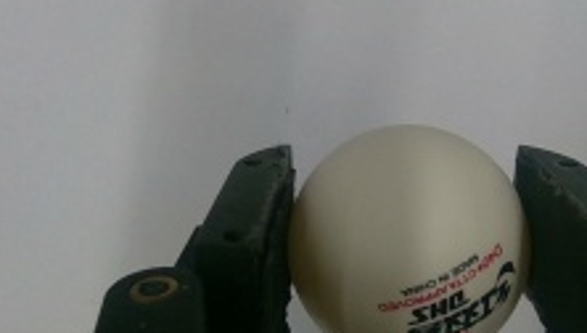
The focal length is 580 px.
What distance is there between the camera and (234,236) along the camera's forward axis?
2.95 inches

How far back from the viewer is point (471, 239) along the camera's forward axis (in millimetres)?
74

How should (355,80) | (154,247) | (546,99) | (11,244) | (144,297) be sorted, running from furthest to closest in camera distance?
(11,244) > (154,247) > (355,80) > (546,99) > (144,297)

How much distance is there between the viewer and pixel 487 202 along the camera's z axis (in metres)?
0.08

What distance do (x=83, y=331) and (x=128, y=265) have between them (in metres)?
0.04

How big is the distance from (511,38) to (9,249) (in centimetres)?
25.8

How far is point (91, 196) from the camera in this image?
0.936 ft

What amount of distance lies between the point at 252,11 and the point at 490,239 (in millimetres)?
205

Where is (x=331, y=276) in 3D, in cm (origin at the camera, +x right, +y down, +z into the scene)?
(0.5, 1.5, 7.7)

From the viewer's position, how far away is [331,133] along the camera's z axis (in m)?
0.25

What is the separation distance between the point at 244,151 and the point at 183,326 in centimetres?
20.1

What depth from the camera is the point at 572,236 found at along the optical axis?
0.239 ft

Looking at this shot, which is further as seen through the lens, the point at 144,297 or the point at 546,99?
the point at 546,99

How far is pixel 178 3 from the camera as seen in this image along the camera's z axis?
26.9cm

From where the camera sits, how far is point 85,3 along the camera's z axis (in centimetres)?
28.3

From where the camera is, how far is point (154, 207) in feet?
0.91

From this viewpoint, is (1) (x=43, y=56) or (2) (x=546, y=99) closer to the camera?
(2) (x=546, y=99)

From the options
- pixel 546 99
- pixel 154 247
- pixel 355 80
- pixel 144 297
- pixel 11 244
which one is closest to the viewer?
pixel 144 297

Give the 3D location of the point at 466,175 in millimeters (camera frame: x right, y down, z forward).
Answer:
(25, 1, 80)

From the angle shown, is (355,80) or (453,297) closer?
(453,297)

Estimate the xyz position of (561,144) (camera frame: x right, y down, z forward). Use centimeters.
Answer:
(10.9, -0.9, 22.3)

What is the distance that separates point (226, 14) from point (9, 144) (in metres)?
0.13

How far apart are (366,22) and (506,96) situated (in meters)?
0.07
